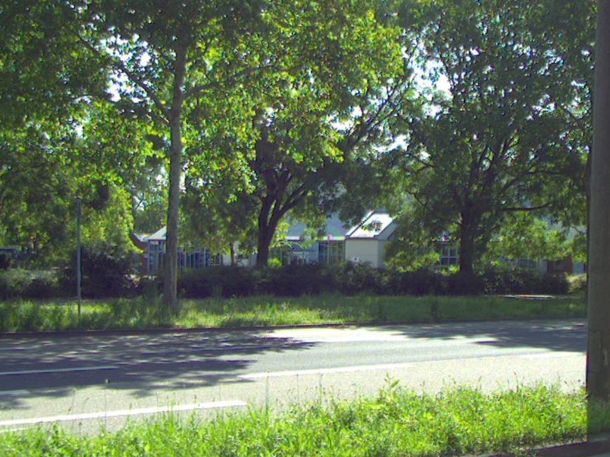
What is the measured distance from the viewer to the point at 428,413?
654 centimetres

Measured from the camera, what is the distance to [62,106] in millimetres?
23279

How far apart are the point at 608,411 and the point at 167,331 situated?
40.0 feet

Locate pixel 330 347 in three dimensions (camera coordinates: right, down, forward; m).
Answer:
(0.46, 2.20, 15.00)

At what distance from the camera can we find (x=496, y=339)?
17258 mm

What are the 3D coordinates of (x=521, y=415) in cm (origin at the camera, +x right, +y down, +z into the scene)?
(189, 159, 709)

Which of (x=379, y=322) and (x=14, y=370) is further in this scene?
(x=379, y=322)

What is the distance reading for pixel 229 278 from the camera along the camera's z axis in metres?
30.9

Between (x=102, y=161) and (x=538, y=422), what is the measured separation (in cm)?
2025

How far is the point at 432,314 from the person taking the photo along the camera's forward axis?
77.7ft

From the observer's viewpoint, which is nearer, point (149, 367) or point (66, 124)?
point (149, 367)

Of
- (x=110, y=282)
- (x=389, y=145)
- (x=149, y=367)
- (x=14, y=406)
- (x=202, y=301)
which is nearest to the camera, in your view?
(x=14, y=406)

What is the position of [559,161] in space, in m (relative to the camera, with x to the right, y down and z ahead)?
(13.11, -3.32, 42.70)

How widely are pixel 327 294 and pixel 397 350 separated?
13.4 meters

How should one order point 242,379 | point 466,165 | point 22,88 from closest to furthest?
point 242,379, point 22,88, point 466,165

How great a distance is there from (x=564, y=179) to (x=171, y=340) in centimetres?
2908

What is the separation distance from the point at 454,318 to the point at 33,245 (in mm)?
13823

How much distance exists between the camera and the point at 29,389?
30.0 ft

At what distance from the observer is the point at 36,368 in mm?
11259

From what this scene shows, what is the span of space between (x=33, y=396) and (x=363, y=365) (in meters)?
5.45

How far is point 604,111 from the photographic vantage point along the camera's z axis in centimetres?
841

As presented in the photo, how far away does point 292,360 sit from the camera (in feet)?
42.4

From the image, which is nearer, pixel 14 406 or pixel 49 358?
pixel 14 406
